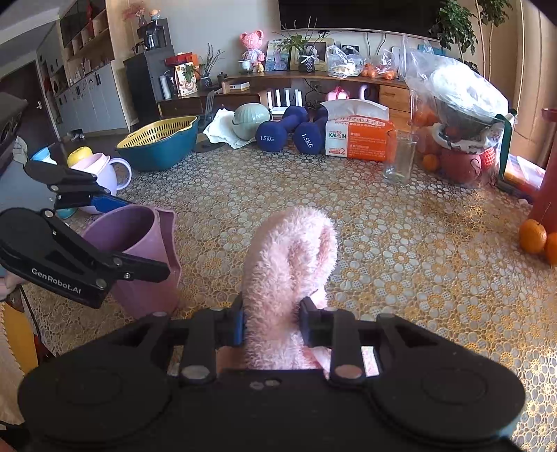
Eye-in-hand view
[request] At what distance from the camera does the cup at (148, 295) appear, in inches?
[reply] About 7.7in
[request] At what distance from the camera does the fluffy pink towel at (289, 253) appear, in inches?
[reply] About 4.9in
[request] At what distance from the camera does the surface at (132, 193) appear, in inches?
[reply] About 17.8in
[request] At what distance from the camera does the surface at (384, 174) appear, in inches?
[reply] About 16.2in
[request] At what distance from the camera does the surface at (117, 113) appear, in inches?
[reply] About 98.7in
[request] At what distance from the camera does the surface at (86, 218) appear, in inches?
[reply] About 16.1in
